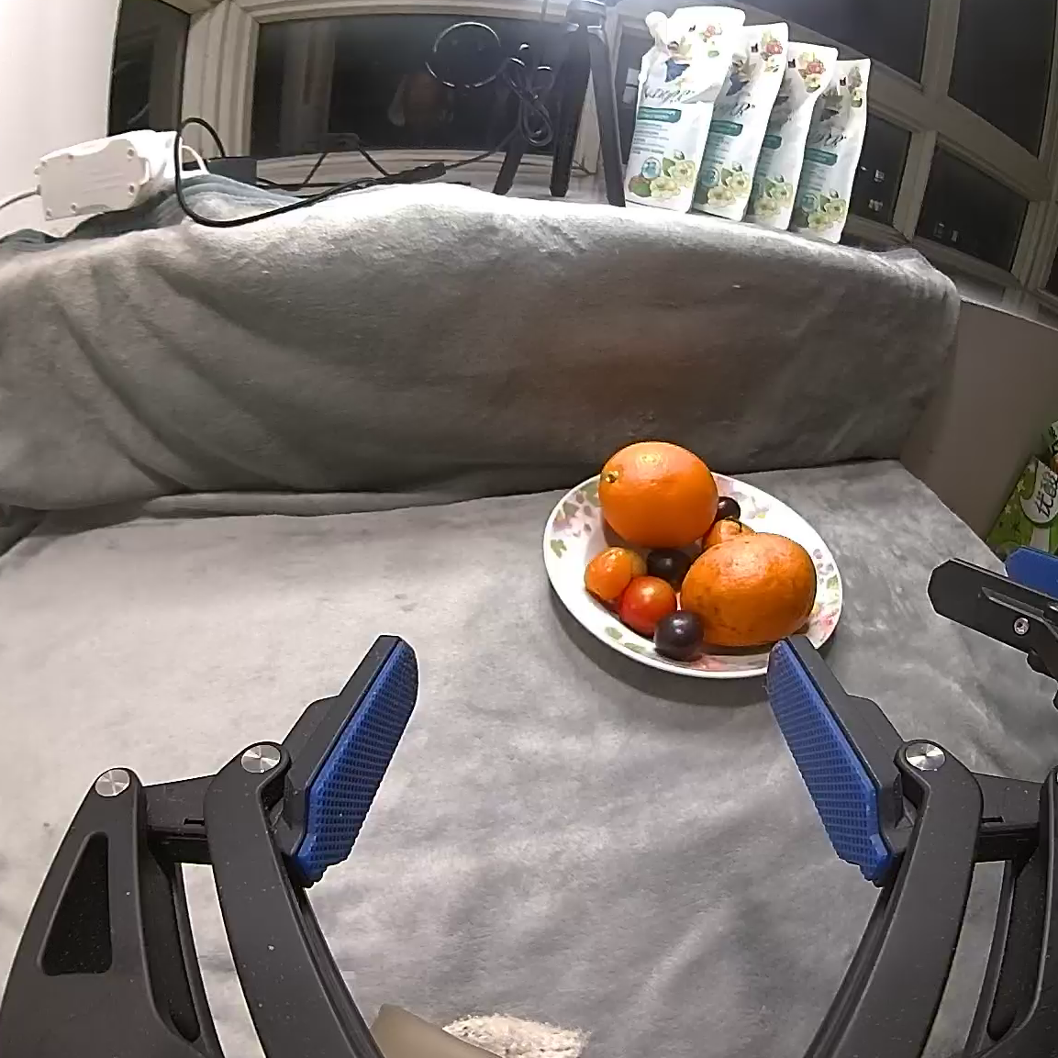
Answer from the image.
the brown fruit located at (x=753, y=589) / the floral plate located at (x=575, y=531) distance (inches): 4.7
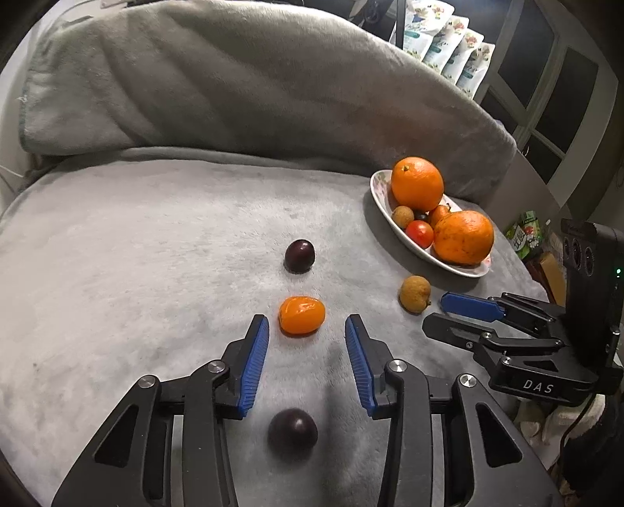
the small glossy orange fruit located at (x=302, y=314) / the red tomato-like fruit located at (x=419, y=231) distance (inches): 6.1
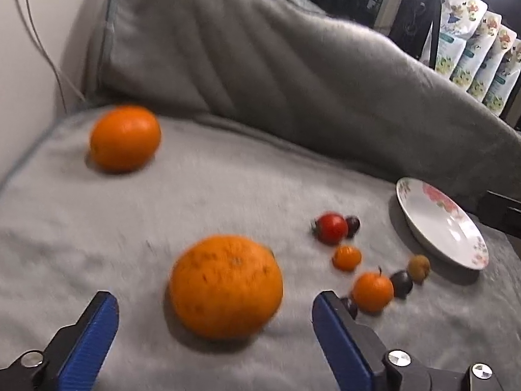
the floral plate located at (x=441, y=226) / the bigger orange located at (x=124, y=141) distance (inches): 17.6
